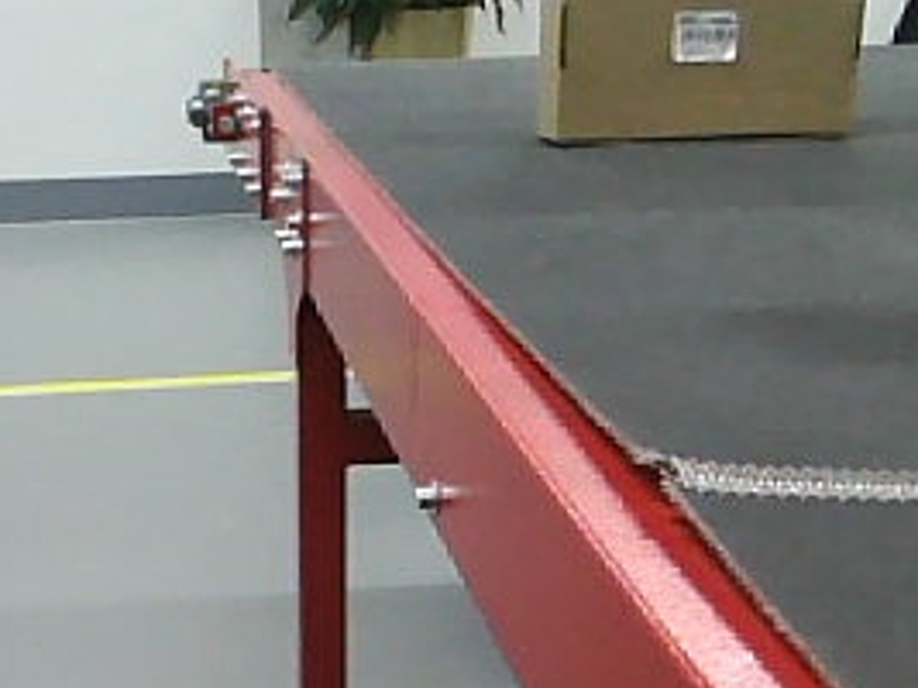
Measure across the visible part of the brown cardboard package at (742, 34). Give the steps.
Physical span ≈ 24.8 cm
Endpoints: (544, 34), (861, 34)
Span in pixels = 861 - 544 = 317 px
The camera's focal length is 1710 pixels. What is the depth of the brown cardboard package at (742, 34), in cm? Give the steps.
Distance = focal length * physical span / span in pixels = 1710 * 24.8 / 317 = 133.8 cm
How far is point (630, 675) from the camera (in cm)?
55.4
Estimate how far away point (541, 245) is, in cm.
101.6
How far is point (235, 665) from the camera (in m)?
2.098
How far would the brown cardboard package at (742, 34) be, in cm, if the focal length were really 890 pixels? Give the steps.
Distance = focal length * physical span / span in pixels = 890 * 24.8 / 317 = 69.6 cm
